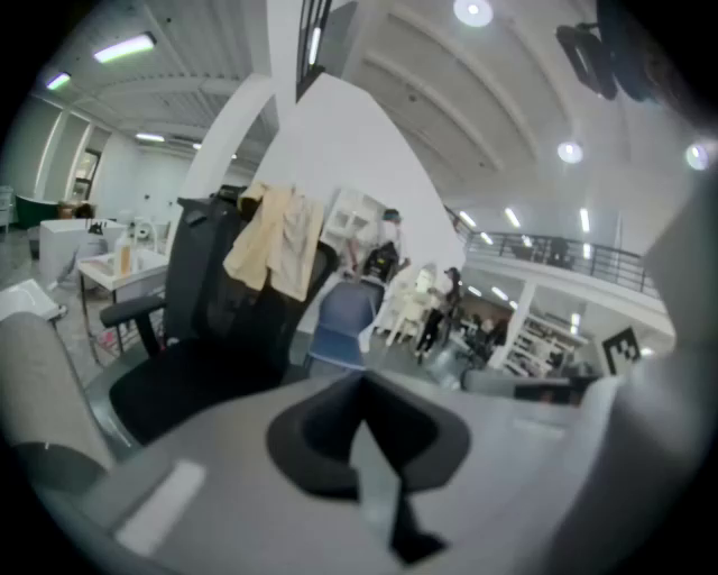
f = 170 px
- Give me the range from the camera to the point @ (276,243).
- approximately 0.56 m
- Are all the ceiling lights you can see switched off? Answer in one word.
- No
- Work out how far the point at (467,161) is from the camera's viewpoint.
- approximately 4.37 m
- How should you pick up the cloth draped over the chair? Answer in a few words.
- Pinch a fold and lift gently
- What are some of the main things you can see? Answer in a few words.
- Office chair, draped cloth, blue chair, shelves, railing, ceiling lights
